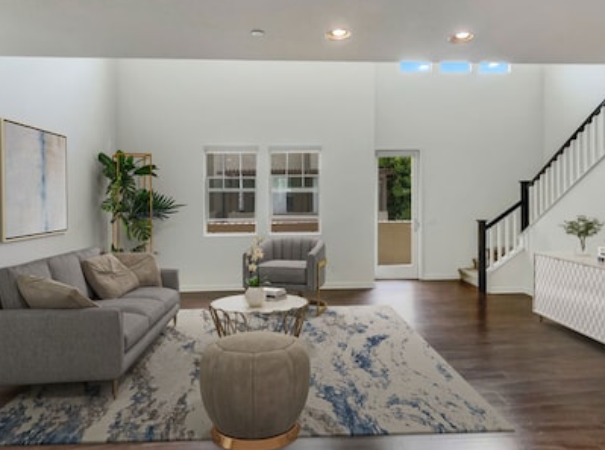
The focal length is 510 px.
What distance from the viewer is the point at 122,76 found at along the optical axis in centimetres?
747

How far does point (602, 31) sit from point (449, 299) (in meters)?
4.40

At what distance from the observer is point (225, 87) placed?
300 inches

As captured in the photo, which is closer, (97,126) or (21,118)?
(21,118)

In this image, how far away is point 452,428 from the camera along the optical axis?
3.07m

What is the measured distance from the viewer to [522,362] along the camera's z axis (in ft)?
14.2

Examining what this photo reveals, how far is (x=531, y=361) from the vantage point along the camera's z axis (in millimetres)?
4363

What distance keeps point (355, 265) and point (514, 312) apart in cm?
241

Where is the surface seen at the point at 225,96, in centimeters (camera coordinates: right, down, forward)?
(-116, -193, 762)

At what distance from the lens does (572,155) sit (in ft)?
21.1

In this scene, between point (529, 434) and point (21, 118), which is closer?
point (529, 434)

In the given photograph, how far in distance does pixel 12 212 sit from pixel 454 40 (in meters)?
3.90

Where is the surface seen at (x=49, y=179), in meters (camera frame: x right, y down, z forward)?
(-2.60, -0.47, 5.23)

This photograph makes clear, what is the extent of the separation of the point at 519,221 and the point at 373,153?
246cm

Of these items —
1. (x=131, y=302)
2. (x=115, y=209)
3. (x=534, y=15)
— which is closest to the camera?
(x=534, y=15)

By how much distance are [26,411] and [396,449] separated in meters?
2.33

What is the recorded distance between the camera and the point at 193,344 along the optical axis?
469 cm

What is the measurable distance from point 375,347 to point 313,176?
373 centimetres

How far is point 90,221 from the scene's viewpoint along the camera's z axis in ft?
21.3

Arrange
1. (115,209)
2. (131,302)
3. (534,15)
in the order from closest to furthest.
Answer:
1. (534,15)
2. (131,302)
3. (115,209)

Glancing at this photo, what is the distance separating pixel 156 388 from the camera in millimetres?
3621

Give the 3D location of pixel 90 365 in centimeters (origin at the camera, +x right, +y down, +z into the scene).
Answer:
(-141, 93, 339)

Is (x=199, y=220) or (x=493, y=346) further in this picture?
(x=199, y=220)
